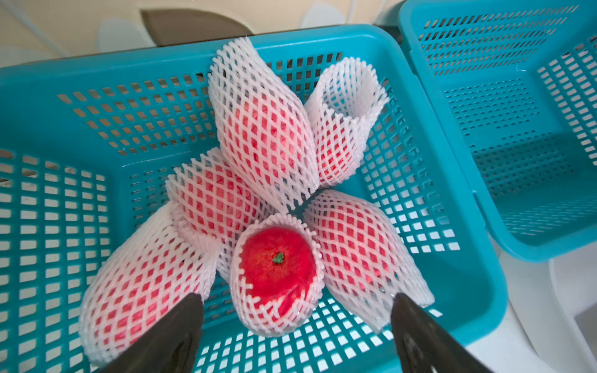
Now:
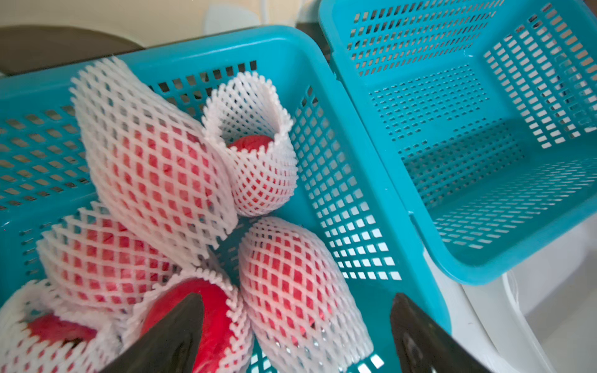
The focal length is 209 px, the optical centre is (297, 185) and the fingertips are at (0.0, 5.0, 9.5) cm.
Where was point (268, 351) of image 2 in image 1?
[337, 296]
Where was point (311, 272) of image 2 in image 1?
[373, 233]
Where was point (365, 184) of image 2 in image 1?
[433, 163]
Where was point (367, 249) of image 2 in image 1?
[425, 224]
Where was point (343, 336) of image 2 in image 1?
[407, 283]
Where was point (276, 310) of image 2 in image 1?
[344, 263]
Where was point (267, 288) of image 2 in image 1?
[335, 246]
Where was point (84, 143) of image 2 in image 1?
[212, 104]
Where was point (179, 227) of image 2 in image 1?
[276, 179]
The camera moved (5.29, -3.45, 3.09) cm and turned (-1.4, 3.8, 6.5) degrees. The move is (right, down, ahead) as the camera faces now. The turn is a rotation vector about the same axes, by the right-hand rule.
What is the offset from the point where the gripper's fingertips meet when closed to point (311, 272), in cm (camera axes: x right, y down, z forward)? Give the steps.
Match in image 1: (373, 233)
Lens distortion: small
With the camera's turn undone = (373, 233) rotated by (1.4, -3.8, -6.5) degrees = (362, 219)
Parallax in y = 219 - 272 = -53 px
Pixels from centre = 219 - 185 = 34 px
Depth = (focal length * move down - pixels from centre * move ahead) / parallax = (209 * (-3.45) - 34 * 3.09) / (-53) = (-721.05 - 105.06) / (-53) = -826.11 / (-53) = 15.6 cm
Right of the camera ~ 1.1 cm
Down from the camera ~ 6.1 cm
From the fingertips = (right, down, depth) - fingertips = (1.1, 6.1, 15.6) - (0.0, 5.0, 9.5) = (1.1, 1.1, 6.1) cm
Between the fingers? no
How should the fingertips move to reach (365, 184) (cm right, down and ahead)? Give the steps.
Match in image 1: (433, 163)
Lens distortion: small
With the camera's turn undone = (433, 163) rotated by (1.4, -3.8, -6.5) degrees = (411, 145)
Parallax in x = 411 - 365 = 46 px
Pixels from centre = 411 - 297 = 114 px
Depth = (focal length * move right - pixels from centre * move ahead) / parallax = (209 * 5.29 - 114 * 3.09) / 46 = (1105.61 - 352.26) / 46 = 753.35 / 46 = 16.4 cm
Right of the camera = (x - centre x) * depth / focal length = (365 - 297) * 16.4 / 209 = 5.3 cm
Down from the camera = (y - centre y) * depth / focal length = (184 - 185) * 16.4 / 209 = -0.1 cm
From the fingertips = (right, down, depth) - fingertips = (5.3, -0.1, 16.4) - (0.0, 5.0, 9.5) = (5.3, -5.1, 6.9) cm
Between the fingers? no
